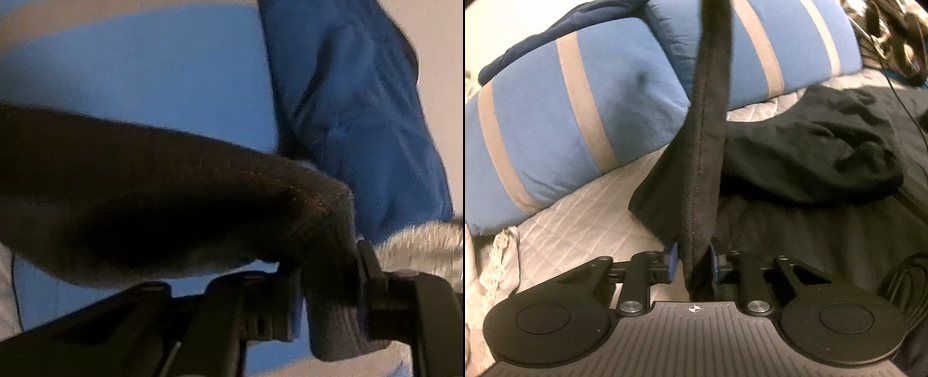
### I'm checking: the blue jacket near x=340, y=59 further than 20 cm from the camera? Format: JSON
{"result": true}

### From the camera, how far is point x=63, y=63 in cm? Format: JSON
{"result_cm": 38.8}

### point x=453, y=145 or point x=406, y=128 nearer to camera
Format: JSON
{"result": "point x=406, y=128"}

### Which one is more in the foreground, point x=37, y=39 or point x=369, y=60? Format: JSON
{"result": "point x=37, y=39"}

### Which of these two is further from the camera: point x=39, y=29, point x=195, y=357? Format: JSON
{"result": "point x=39, y=29"}

